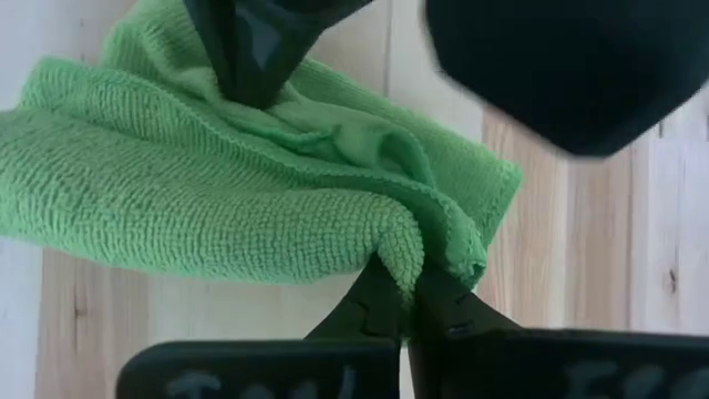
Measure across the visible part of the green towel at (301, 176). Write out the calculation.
Actual size ≈ 17.5 cm
Edges: (22, 98), (494, 230)
Size in the image = sqrt((494 - 22)^2 + (230 - 98)^2) = 490 px
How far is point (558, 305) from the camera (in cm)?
17.0
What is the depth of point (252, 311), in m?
0.150
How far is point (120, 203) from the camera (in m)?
0.110
